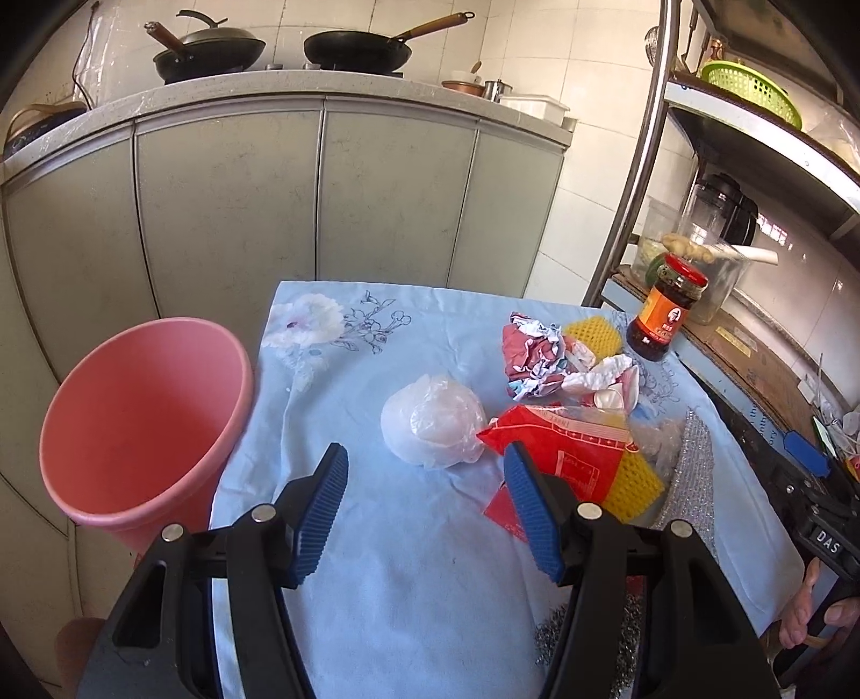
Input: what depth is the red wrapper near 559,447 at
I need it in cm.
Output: The depth is 16.7 centimeters.
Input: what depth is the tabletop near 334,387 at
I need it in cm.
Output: The depth is 25.0 centimeters.
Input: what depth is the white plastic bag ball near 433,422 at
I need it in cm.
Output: The depth is 18.2 centimeters.
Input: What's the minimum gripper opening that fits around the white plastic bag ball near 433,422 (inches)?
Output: Around 2.5 inches across.
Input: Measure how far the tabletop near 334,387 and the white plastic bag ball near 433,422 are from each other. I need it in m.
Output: Roughly 0.102 meters in a straight line.
